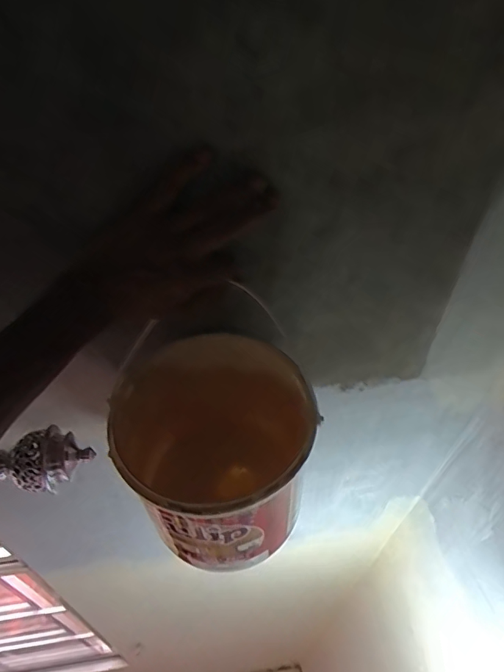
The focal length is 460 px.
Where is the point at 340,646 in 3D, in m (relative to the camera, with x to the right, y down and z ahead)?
(0.426, 1.500, 2.202)

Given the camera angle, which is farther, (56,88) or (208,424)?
(208,424)

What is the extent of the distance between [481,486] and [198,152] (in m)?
0.643

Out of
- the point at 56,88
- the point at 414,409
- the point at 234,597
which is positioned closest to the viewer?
the point at 56,88

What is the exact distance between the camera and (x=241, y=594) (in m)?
2.137

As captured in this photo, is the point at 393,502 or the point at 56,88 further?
the point at 393,502

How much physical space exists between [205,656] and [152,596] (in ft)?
1.602

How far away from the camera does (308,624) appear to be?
2.225m

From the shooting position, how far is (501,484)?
648mm

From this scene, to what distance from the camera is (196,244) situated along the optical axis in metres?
0.354

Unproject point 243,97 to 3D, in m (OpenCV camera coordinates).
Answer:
(-0.006, -0.166, 0.317)

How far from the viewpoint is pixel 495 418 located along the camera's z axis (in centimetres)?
64.5

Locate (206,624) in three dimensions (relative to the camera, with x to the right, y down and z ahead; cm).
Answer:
(-21.1, 134.1, 211.4)

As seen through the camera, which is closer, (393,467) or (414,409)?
(414,409)

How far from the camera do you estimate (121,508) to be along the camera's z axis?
0.751m

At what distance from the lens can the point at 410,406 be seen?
64.5 cm

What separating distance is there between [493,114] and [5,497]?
0.778m

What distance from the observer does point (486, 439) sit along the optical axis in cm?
67.3

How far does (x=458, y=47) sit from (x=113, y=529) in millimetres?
825

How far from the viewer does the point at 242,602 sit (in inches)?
84.74

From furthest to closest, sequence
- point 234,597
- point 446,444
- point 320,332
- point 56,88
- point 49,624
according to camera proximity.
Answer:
point 234,597 → point 49,624 → point 446,444 → point 320,332 → point 56,88

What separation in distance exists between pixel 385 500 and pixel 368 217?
0.656 meters

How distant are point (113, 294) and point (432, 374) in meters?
0.426
